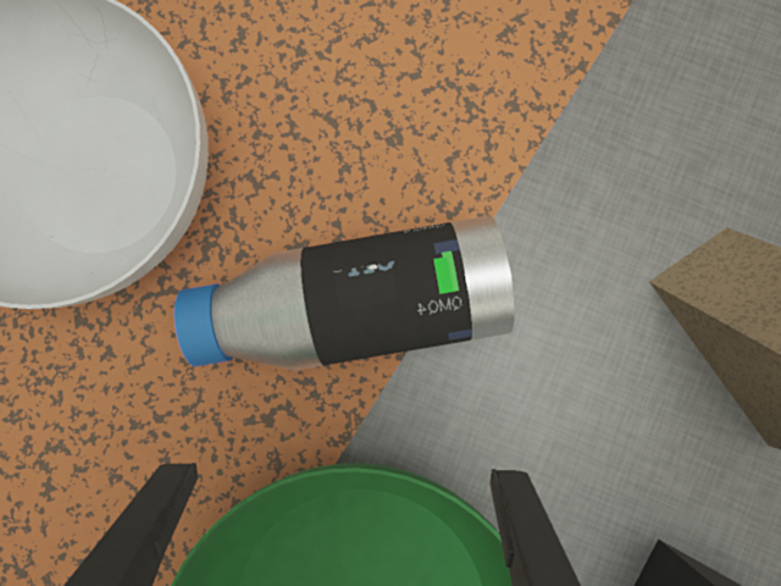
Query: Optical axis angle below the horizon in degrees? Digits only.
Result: 86
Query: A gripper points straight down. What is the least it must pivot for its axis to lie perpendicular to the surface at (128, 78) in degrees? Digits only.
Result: 43
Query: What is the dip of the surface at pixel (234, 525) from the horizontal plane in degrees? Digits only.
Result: 65
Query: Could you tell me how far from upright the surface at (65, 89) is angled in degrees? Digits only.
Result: 52
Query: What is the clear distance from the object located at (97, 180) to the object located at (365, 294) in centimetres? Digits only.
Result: 1.3
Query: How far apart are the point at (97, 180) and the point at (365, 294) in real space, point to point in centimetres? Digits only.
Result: 13.3
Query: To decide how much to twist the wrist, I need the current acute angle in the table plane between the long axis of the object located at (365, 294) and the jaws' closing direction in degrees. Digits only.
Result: 11
